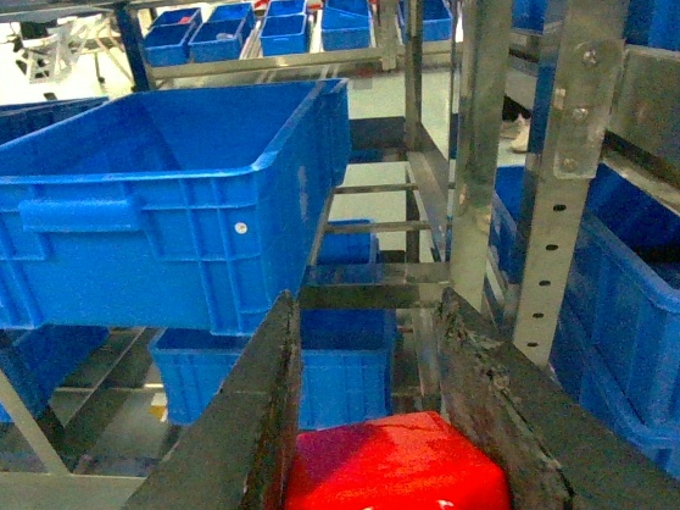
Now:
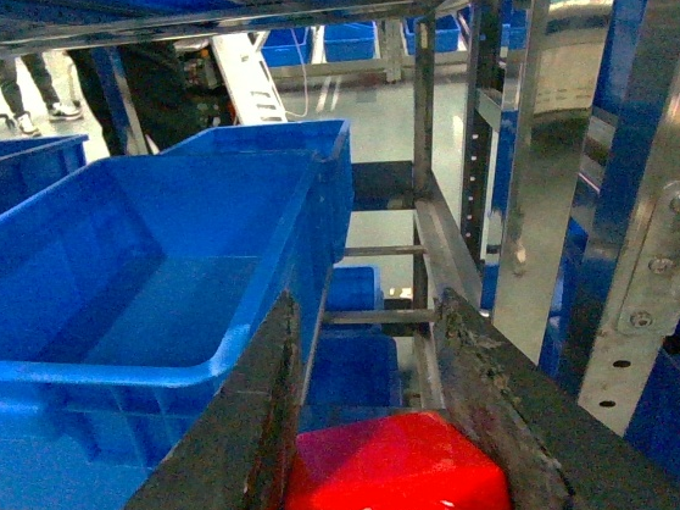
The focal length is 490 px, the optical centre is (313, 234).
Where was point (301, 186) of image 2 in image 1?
[308, 98]
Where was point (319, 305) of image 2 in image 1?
[323, 208]
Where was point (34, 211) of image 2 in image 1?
[85, 123]
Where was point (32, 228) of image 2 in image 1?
[84, 137]
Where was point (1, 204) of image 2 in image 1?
hidden
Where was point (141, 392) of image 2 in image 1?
[200, 189]
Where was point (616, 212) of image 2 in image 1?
[546, 77]
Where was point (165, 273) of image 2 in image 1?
hidden
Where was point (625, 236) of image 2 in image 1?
[552, 91]
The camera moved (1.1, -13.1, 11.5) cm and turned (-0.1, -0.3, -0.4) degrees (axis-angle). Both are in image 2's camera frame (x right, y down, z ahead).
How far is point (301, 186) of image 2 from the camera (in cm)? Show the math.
Match in image 1: (308, 98)
Lens distortion: small
Corrected for the turn = (308, 98) rotated by (0.1, 0.3, 0.4) degrees = (312, 97)
Shift in y = 97 - 186 = -89 px
Pixels from centre = 97 - 234 = -137 px
Depth = (focal length * move down - pixels from centre * move ahead) / shift = (490 * (-13.1) - (-137) * 11.5) / (-89) = (-6419 - (-1575.5)) / (-89) = -4843.5 / (-89) = 54.4 cm
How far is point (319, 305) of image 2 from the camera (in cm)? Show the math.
Match in image 1: (323, 208)
Lens distortion: small
Corrected for the turn = (323, 208) rotated by (0.1, 0.3, 0.4) degrees = (326, 207)
Shift in y = 207 - 305 = -98 px
Pixels from centre = 207 - 234 = -27 px
Depth = (focal length * move down - pixels from centre * move ahead) / shift = (490 * (-13.1) - (-27) * 11.5) / (-98) = (-6419 - (-310.5)) / (-98) = -6108.5 / (-98) = 62.3 cm
